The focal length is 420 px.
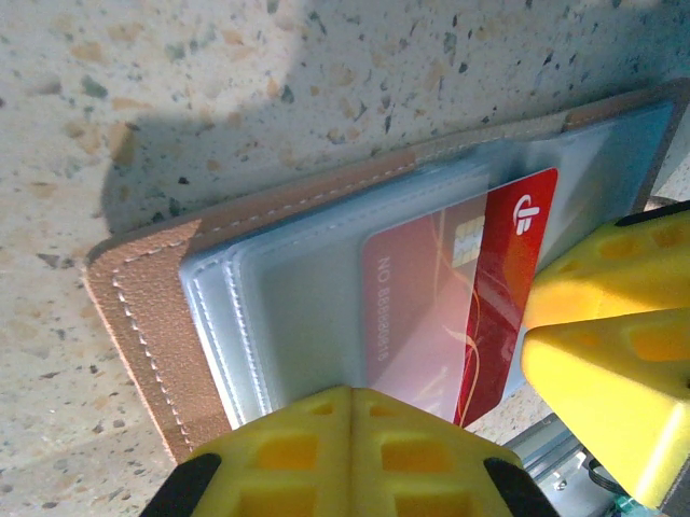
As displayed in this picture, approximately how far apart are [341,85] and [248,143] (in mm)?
18

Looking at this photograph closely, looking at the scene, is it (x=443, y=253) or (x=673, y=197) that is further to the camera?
(x=673, y=197)

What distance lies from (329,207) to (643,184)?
11.4cm

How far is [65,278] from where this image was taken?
0.059m

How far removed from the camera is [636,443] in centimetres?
8.5

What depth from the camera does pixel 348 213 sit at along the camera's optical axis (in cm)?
7.0

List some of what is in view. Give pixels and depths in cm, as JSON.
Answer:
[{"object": "red credit card", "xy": [512, 259], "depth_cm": 10.2}]

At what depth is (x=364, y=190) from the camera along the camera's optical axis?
0.247 feet

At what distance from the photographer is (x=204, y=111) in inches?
2.30

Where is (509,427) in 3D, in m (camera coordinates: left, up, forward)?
(-0.080, -0.083, 0.204)

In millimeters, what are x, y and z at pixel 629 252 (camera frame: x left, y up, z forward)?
(-79, 1, 116)

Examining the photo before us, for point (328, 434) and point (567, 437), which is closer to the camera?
point (328, 434)

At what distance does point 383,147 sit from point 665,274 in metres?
0.081

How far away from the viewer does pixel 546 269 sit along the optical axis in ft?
0.396

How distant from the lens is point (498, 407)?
18.0cm

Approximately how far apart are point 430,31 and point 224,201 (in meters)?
0.046

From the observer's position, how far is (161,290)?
0.064m
